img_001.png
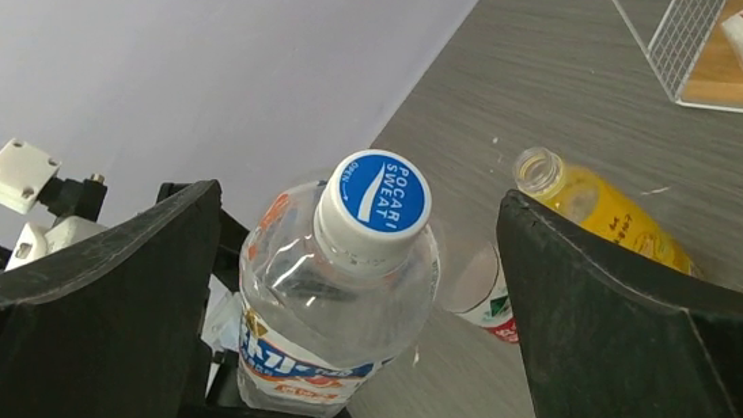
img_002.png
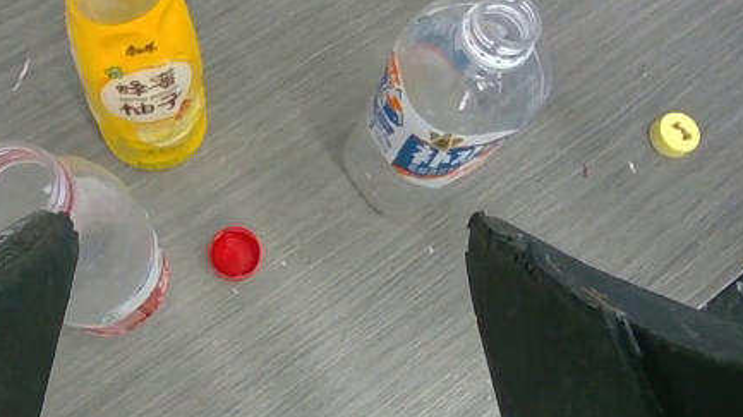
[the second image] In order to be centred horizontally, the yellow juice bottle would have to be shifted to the right.
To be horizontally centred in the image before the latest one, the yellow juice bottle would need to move left.
